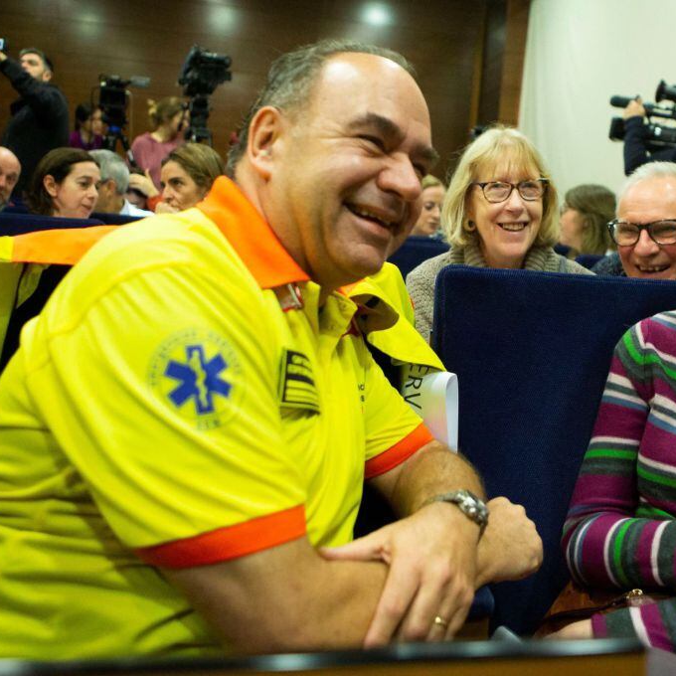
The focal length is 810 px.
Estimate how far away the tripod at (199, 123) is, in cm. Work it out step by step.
Edge pixels: (198, 95), (198, 143)
Real span ≈ 33.5 cm
Span in the image = 143 - 95 = 48 px
Distance = focal length × real span / span in the image = 810 × 33.5 / 48 = 565.3 cm
